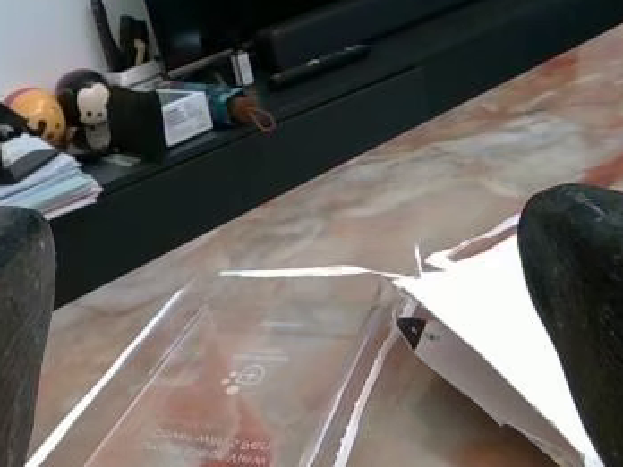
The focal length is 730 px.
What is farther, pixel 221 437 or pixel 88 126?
pixel 88 126

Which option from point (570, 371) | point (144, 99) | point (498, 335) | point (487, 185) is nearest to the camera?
point (570, 371)

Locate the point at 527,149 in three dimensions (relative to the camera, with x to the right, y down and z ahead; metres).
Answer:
(0.121, -0.048, 0.434)

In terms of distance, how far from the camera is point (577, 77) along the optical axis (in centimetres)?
51.8

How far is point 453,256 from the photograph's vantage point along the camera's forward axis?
0.291 m

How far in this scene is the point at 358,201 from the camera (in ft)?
1.400

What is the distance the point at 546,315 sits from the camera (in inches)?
3.95

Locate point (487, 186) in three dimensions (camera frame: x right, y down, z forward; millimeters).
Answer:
(93, -25, 404)

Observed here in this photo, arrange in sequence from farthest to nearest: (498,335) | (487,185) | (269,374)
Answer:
(487,185) > (269,374) > (498,335)

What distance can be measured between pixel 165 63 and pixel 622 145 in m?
0.942

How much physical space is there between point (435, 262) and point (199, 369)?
0.110m

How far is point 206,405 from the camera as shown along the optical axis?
0.284 meters

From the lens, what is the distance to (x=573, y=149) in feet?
1.384

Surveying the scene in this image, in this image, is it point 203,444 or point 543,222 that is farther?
point 203,444

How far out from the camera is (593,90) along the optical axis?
1.615 ft

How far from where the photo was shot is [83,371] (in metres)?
0.323

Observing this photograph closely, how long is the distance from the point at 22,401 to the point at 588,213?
0.070 metres

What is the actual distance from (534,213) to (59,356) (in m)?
0.291

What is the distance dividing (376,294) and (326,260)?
47 mm

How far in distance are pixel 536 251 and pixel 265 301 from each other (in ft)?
0.833

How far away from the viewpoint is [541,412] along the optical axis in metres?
0.210

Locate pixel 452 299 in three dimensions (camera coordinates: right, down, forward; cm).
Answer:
(4.8, 2.3, 25.8)

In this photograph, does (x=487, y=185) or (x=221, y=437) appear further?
(x=487, y=185)
